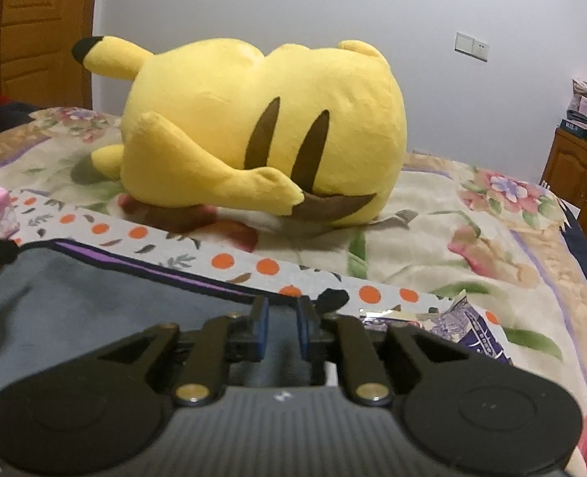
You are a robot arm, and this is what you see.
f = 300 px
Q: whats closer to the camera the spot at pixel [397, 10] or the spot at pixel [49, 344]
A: Pretty sure it's the spot at pixel [49, 344].
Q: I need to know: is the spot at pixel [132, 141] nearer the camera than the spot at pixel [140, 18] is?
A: yes
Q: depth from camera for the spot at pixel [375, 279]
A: 13.0 inches or so.
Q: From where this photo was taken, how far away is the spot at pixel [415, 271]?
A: That's 13.4 inches.
